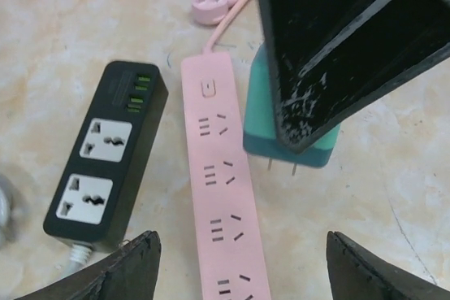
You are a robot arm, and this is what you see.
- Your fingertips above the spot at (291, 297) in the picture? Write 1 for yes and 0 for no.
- 1
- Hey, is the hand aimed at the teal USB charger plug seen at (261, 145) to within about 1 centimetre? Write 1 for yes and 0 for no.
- 0
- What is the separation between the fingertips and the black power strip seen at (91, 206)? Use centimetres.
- 14.8 centimetres
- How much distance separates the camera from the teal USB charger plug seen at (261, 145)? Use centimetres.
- 15.8 centimetres
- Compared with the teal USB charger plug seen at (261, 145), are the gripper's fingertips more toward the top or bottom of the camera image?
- bottom
